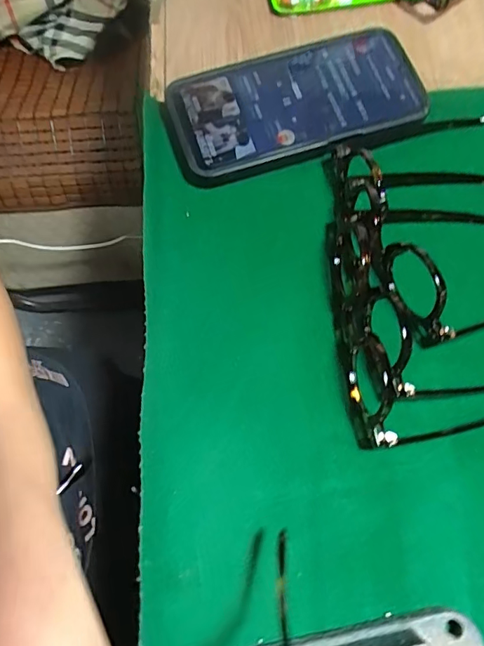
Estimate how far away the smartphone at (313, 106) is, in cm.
32.8
